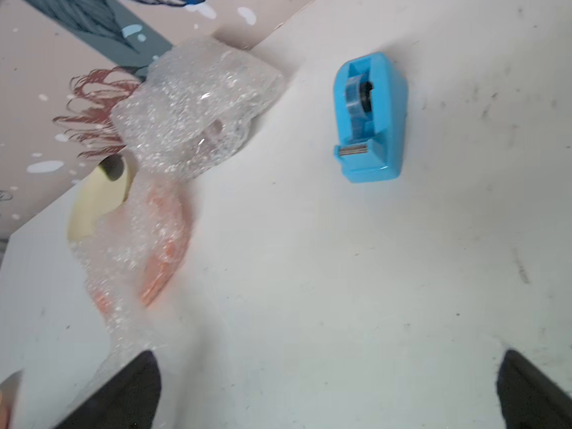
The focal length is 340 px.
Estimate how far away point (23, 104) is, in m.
0.525
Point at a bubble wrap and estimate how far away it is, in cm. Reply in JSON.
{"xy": [182, 122], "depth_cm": 38.2}
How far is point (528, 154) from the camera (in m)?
0.241
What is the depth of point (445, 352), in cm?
22.3
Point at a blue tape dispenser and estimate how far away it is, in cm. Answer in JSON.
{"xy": [369, 83], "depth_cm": 28.9}
